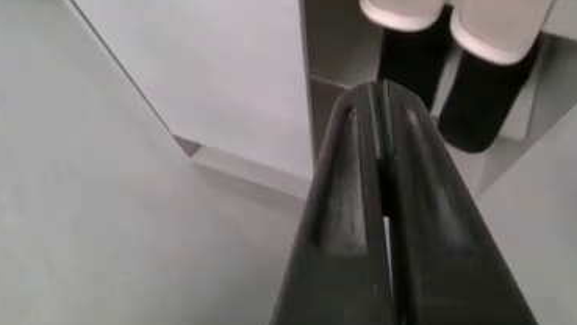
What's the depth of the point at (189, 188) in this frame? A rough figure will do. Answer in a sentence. The point at (189, 188) is at a depth of 1.09 m.
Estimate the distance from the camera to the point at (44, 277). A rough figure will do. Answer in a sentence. From the viewpoint of this photo, the point at (44, 277) is 1.09 m away.
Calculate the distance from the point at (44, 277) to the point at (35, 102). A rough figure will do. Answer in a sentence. The distance from the point at (44, 277) to the point at (35, 102) is 0.38 m.
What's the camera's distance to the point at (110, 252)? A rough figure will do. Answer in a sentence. The point at (110, 252) lies at roughly 1.09 m from the camera.
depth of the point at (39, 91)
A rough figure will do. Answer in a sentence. Relative to the camera, the point at (39, 91) sits at a depth of 1.18 m.
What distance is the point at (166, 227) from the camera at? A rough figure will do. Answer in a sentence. The point at (166, 227) is at a depth of 1.08 m.
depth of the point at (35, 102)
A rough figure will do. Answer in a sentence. The range from the camera to the point at (35, 102) is 1.17 m.
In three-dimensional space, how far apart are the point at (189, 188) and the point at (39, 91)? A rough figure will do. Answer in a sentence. Going straight from the point at (189, 188) to the point at (39, 91) covers 0.41 m.
